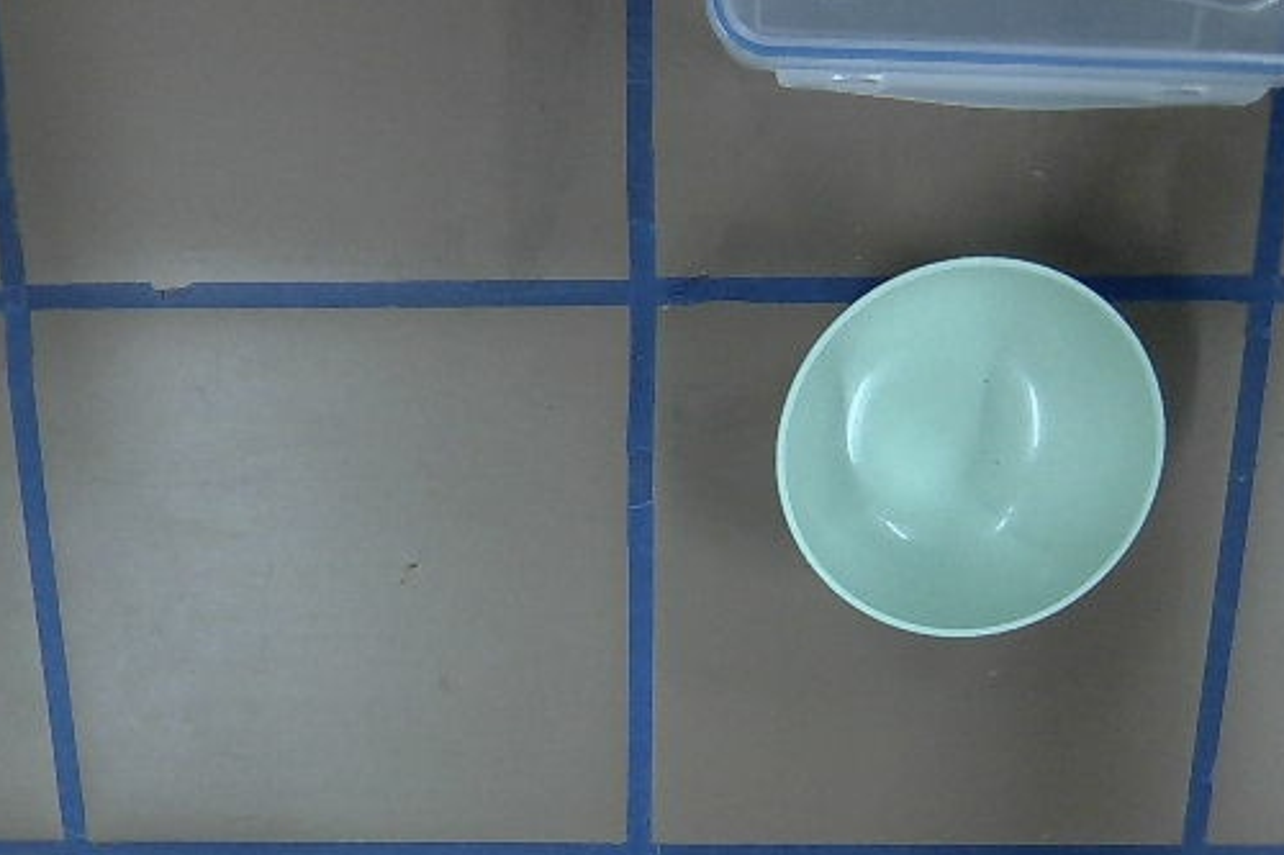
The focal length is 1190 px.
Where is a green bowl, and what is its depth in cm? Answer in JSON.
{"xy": [974, 422], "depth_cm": 46.8}
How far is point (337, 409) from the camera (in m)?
0.475
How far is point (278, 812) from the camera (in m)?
0.517
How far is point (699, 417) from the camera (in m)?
0.474
